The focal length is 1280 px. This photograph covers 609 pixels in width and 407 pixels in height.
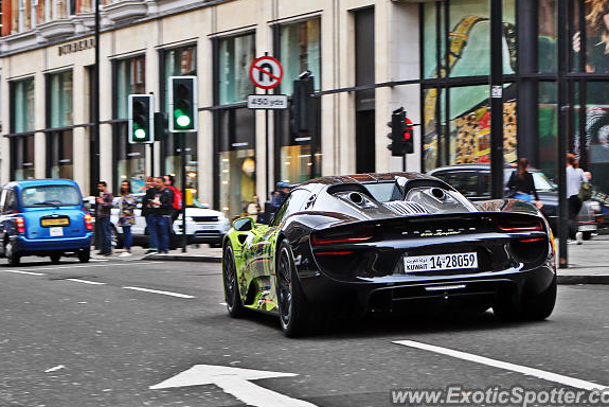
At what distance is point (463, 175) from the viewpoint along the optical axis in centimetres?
2724

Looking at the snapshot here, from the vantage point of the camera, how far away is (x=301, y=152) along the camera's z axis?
3721cm

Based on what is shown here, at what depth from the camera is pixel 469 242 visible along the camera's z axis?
9405 mm

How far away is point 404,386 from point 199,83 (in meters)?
36.0

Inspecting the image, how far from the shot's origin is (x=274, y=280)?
34.1ft

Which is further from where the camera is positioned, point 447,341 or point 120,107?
point 120,107

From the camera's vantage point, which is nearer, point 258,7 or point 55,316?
point 55,316

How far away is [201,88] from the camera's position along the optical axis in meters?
42.3

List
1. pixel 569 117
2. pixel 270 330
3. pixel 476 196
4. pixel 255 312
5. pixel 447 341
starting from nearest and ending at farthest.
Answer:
pixel 447 341 → pixel 270 330 → pixel 255 312 → pixel 476 196 → pixel 569 117

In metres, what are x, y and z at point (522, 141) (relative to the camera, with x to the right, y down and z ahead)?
(5.44, -1.54, 31.83)

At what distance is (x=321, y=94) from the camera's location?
3589 cm

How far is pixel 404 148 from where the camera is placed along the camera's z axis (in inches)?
911

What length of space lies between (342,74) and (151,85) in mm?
12115

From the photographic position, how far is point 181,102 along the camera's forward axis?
25998 millimetres

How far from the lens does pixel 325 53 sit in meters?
35.8

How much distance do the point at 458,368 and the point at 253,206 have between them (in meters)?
27.7

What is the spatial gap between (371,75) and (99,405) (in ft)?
91.9

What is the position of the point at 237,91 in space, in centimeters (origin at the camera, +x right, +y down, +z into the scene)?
(-212, -355, 4055)

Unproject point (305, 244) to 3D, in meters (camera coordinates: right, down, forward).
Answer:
(0.01, 0.30, 9.43)

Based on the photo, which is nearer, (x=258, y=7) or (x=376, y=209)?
(x=376, y=209)

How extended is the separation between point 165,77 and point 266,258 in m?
34.9

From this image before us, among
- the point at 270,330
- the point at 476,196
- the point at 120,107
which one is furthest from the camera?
the point at 120,107

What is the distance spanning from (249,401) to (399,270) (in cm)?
277
